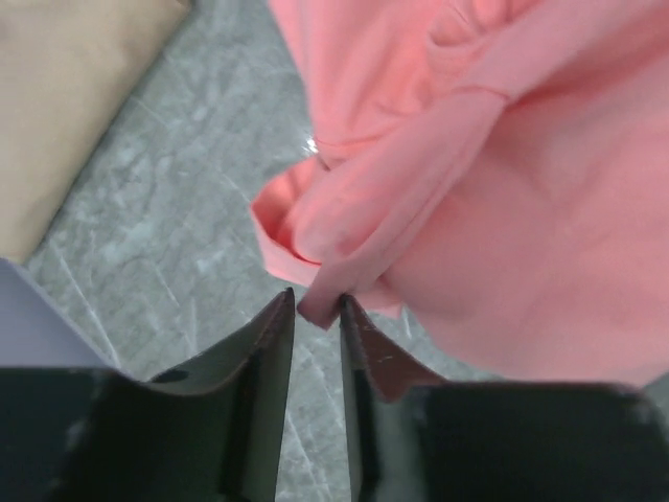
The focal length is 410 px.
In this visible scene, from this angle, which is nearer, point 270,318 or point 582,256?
point 270,318

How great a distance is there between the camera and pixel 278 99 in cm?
20.4

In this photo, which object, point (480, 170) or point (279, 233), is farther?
point (279, 233)

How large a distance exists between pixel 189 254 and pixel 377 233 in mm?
151

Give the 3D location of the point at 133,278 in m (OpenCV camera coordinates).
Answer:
(-0.135, 0.017, 0.275)

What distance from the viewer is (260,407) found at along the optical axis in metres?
0.080

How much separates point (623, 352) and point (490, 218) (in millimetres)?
71

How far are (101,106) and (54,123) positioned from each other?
0.095 feet

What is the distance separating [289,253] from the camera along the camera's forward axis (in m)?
0.187

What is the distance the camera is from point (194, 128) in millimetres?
222

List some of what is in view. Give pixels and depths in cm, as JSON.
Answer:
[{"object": "salmon-pink t-shirt", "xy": [502, 188], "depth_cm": 15.6}]

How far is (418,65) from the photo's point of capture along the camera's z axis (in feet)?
0.555

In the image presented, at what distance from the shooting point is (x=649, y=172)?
0.146 meters

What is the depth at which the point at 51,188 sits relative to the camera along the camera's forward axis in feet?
0.779

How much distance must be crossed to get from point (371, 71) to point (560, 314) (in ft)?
0.407

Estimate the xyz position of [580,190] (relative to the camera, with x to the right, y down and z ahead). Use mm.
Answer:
(93, -24, 152)

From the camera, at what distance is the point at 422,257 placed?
157mm

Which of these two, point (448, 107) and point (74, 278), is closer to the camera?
point (448, 107)
